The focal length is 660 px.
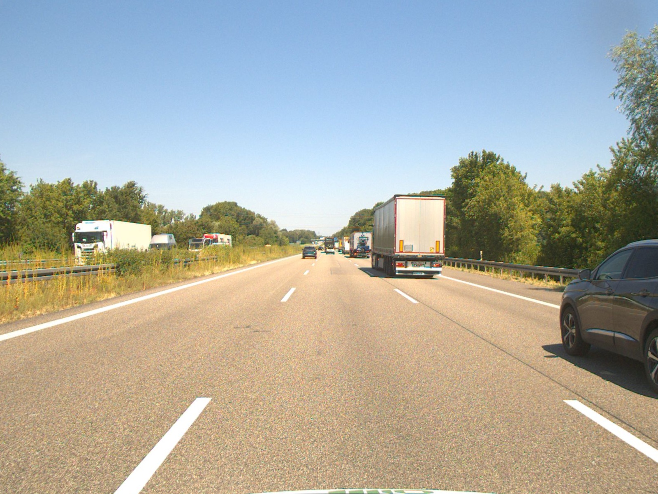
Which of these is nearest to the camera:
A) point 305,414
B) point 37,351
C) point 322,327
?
point 305,414

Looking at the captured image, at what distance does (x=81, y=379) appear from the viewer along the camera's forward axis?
7.54 meters

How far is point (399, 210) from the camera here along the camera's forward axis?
3179 cm

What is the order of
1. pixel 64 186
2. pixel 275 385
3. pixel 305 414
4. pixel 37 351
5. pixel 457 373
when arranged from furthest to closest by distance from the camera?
pixel 64 186 > pixel 37 351 > pixel 457 373 > pixel 275 385 > pixel 305 414

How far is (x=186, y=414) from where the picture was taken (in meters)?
5.95

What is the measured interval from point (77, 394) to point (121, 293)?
45.3 ft

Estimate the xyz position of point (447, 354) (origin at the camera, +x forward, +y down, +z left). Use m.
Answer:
(9.54, 1.47, -1.71)

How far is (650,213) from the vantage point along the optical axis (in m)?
26.3

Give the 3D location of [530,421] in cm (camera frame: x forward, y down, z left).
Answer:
(595, 150, -182)

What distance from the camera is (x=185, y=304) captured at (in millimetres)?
17279

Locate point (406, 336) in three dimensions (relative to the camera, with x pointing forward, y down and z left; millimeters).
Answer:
(11483, 1473, -1351)

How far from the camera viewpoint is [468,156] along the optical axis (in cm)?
6216

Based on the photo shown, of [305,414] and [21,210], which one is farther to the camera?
[21,210]

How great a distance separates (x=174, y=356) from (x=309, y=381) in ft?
8.00

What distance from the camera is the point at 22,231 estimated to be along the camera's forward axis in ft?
223

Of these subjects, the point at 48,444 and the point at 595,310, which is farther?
the point at 595,310

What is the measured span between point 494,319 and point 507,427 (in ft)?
28.9

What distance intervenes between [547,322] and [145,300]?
10.3m

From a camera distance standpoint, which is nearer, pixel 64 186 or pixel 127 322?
pixel 127 322

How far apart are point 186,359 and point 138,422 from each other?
10.4 feet

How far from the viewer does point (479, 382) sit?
7.57 meters

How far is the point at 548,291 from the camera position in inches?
952

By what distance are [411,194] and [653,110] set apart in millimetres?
12124
